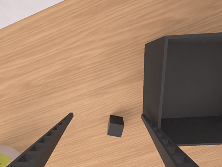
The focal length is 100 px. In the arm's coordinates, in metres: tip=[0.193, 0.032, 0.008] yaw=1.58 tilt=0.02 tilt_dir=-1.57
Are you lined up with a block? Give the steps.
Block: pixel (115, 126)
Spot straight below the gripper: (108, 105)
Gap right in the image ≈ 0.014 m
Gap up in the image ≈ -0.023 m
Image right, in the arm's axes = (cos(yaw), sin(yaw)) = (cos(1.58), sin(1.58)) = (-0.009, 1.000)
Image up, in the arm's axes = (-sin(yaw), cos(yaw)) = (-1.000, -0.009)
Move = gap right * image right + gap up * image up = 0.014 * (-0.009, 1.000) + (-0.023) * (-1.000, -0.009) = (0.023, 0.014) m
Target = tip + move = (0.193, 0.032) + (0.023, 0.014) = (0.216, 0.046) m
Length of the move = sqrt(0.023^2 + 0.014^2) = 0.027 m
Lined up (within 0.02 m)? 0.027 >= 0.02, so no
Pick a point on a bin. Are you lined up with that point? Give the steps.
Bin: pixel (185, 87)
Spot straight below the gripper: (108, 105)
Gap right in the image ≈ 0.129 m
Gap up in the image ≈ 0.039 m
Image right, in the arm's axes = (cos(yaw), sin(yaw)) = (cos(1.58), sin(1.58)) = (-0.009, 1.000)
Image up, in the arm's axes = (-sin(yaw), cos(yaw)) = (-1.000, -0.009)
Move = gap right * image right + gap up * image up = 0.129 * (-0.009, 1.000) + 0.039 * (-1.000, -0.009) = (-0.040, 0.129) m
Target = tip + move = (0.193, 0.032) + (-0.040, 0.129) = (0.153, 0.161) m
Length of the move = sqrt((-0.040)^2 + 0.129^2) = 0.135 m
Lined up (within 0.02 m)? 0.135 >= 0.02, so no
